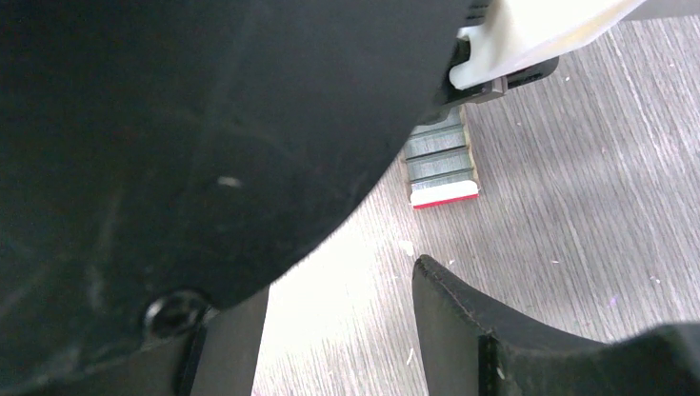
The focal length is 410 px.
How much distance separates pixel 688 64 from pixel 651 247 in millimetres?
98

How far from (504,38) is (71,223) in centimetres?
8.4

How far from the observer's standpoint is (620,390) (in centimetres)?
4.2

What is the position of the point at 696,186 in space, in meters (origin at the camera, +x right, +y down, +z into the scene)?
(0.178, -0.006, 0.211)

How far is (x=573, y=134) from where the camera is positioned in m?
0.229

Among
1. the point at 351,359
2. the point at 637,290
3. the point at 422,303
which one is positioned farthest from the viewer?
the point at 351,359

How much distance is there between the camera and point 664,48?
22.1 cm

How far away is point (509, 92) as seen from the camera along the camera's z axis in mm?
241

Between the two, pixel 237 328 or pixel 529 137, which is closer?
pixel 237 328

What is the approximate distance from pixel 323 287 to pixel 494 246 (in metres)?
0.107

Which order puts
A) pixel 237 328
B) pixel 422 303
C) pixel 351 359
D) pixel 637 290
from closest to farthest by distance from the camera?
pixel 237 328, pixel 422 303, pixel 637 290, pixel 351 359

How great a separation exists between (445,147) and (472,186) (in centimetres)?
3.0

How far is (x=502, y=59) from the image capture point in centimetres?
8.7

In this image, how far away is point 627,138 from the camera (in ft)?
0.728

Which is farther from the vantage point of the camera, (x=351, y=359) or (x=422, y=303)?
(x=351, y=359)

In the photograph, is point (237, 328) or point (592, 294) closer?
point (237, 328)

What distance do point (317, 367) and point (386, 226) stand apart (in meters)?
0.100

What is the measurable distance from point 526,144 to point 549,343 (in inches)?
7.47

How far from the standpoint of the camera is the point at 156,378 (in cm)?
6.1

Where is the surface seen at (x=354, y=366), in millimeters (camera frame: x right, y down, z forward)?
(3, 105, 251)

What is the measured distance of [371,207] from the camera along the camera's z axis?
25.7 centimetres

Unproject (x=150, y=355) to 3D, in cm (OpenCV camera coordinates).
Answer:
(-2.9, 2.3, 5.9)

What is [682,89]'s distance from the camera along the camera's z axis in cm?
21.7
